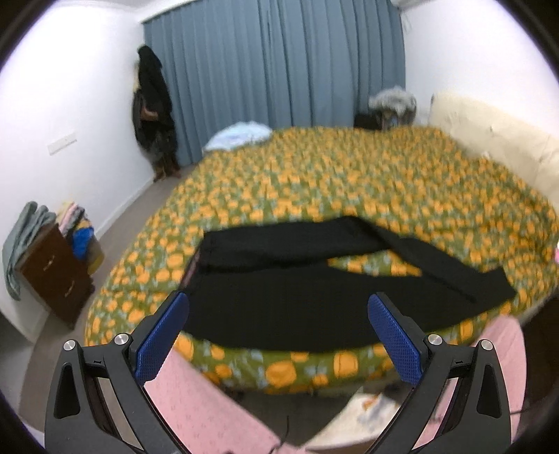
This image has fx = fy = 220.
[request] Which is nearest the camera out of pixel (x=382, y=94) and pixel (x=206, y=102)?
[reply] pixel (x=382, y=94)
[request] Give me the range from the camera to pixel (x=322, y=134). (Unit: feet)
[reply] 5.0
[request] Give me the depth of pixel (x=236, y=292). (Unit: feet)
[reply] 1.4
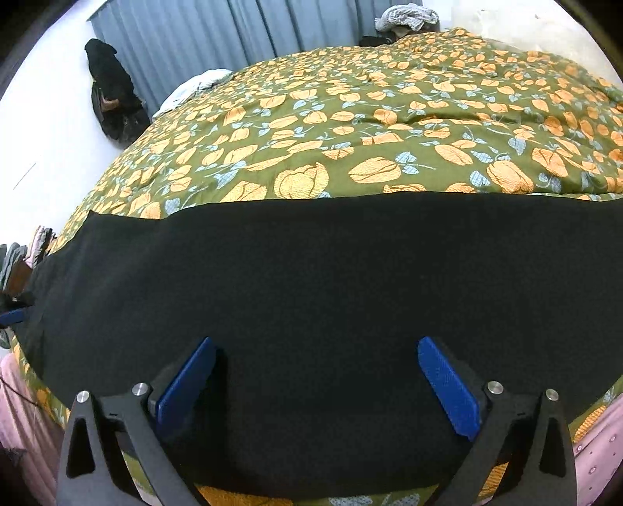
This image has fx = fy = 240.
[request] Which is nearest the camera out of pixel (x=201, y=245) and pixel (x=203, y=333)?
[reply] pixel (x=203, y=333)
[request] Give me the range from the camera to pixel (x=472, y=269). (Unit: feet)
[reply] 0.3
[request] Give me the depth of pixel (x=139, y=348). (Unit: feet)
[reply] 0.3
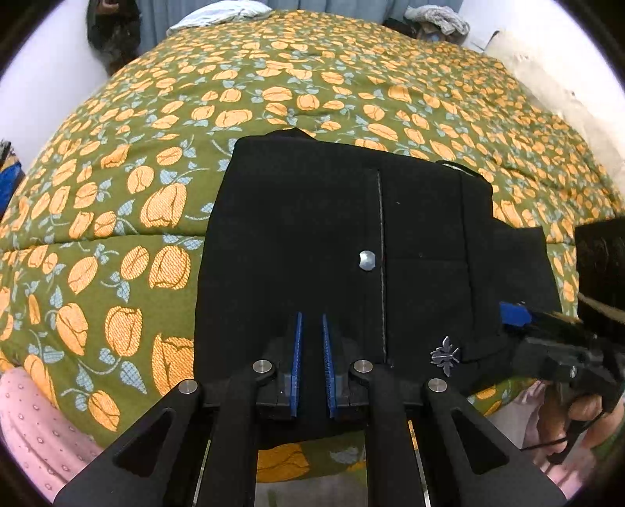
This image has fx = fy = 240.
[request] Give me the range from the camera to pixel (x=411, y=107). (Unit: feet)
[reply] 1.1
[request] Give me the depth of pixel (x=151, y=301). (Unit: feet)
[reply] 0.4
